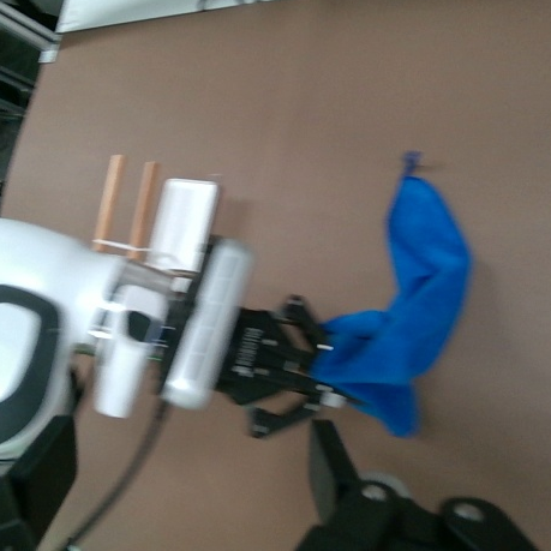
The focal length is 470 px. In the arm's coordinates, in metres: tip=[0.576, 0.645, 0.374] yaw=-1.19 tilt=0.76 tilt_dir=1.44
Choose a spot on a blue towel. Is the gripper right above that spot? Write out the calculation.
Blue towel: at (382, 347)
Spot straight below the gripper: (462, 392)
Gap right in the image ~ -0.050 m
Gap up in the image ~ 0.044 m
Image right, in the arm's axes = (cos(yaw), sin(yaw)) = (cos(-1.19), sin(-1.19)) = (0.372, -0.928)
Image up, in the arm's axes = (-sin(yaw), cos(yaw)) = (0.928, 0.372)
Move = gap right * image right + gap up * image up = -0.050 * (0.372, -0.928) + 0.044 * (0.928, 0.372) = (0.022, 0.063) m
Target = tip + move = (0.576, 0.645) + (0.022, 0.063) = (0.598, 0.708) m
Length of the move = sqrt(0.022**2 + 0.063**2) = 0.067 m
Lined up (within 0.02 m)? 0.067 >= 0.02, so no
